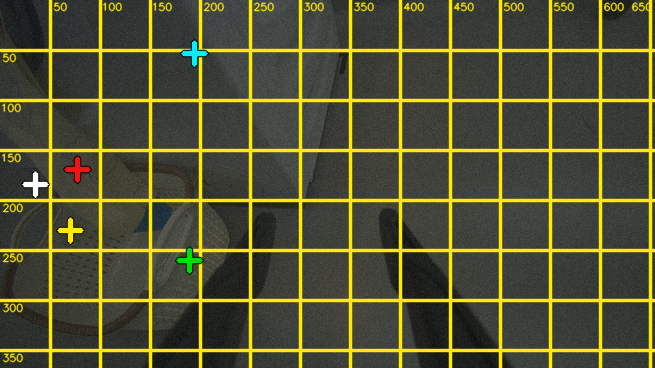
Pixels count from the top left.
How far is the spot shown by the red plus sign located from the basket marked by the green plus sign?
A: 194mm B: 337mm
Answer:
A: 194mm
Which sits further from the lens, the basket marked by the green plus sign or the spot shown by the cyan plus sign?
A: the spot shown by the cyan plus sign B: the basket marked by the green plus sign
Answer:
B: the basket marked by the green plus sign
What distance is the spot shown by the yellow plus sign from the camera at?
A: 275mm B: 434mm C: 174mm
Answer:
B: 434mm
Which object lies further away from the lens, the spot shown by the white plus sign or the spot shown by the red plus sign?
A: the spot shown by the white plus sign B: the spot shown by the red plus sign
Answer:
A: the spot shown by the white plus sign
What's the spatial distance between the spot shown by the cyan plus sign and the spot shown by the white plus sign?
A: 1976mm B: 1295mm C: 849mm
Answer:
C: 849mm
